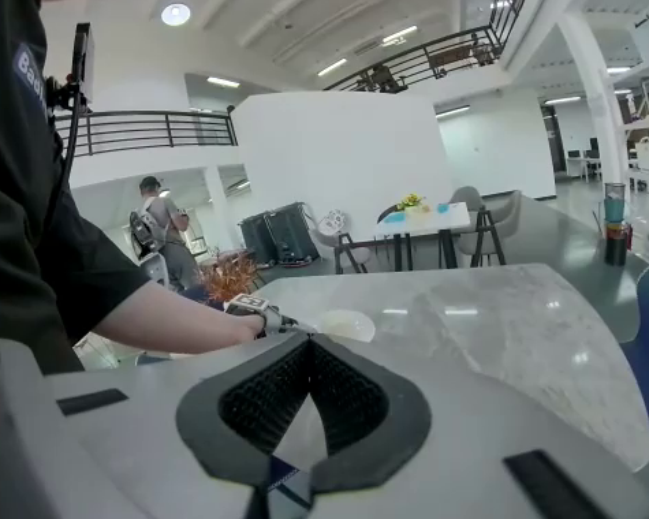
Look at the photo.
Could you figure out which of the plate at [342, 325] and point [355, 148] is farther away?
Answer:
point [355, 148]
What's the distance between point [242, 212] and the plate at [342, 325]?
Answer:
around 685.3 centimetres
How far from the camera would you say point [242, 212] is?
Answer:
around 646.1 centimetres
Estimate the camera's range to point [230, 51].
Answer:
around 364.9 centimetres
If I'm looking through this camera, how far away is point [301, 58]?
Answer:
around 508.5 centimetres
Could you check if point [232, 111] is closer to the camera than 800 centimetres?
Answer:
yes
